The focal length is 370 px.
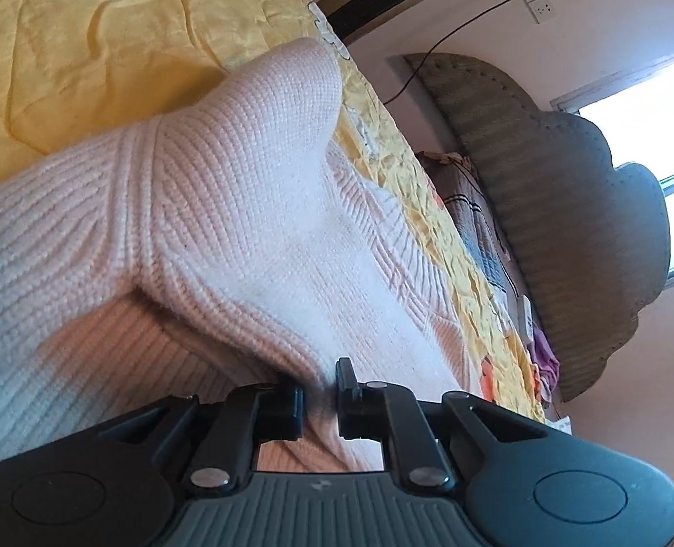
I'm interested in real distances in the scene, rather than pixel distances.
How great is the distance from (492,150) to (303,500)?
1372 millimetres

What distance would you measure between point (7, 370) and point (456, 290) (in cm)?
43.6

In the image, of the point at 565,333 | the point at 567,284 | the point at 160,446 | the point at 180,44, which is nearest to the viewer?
the point at 160,446

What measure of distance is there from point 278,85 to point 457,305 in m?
0.34

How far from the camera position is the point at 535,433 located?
2.83 inches

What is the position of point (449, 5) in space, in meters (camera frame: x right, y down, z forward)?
(0.373, -0.861, 0.938)

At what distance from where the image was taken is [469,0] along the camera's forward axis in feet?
3.00

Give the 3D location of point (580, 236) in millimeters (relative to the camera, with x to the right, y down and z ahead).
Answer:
(1006, -154, 1307)

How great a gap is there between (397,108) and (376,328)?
116.7 cm

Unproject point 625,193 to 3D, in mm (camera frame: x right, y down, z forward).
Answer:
(1153, -321, 1138)

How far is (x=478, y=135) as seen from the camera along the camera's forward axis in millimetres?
1192

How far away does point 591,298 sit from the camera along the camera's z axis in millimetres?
1472

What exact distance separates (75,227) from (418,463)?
0.330 ft

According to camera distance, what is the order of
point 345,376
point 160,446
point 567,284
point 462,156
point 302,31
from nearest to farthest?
point 160,446, point 345,376, point 302,31, point 462,156, point 567,284

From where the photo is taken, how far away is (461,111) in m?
1.15

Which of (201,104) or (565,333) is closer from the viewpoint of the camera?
(201,104)

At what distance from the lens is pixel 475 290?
22.73 inches

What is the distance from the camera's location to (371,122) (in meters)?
0.42

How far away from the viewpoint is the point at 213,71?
0.659ft

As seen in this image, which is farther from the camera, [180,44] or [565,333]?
[565,333]

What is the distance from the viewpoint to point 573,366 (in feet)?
5.79

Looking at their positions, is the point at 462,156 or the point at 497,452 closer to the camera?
the point at 497,452

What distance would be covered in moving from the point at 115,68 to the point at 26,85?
0.05 metres
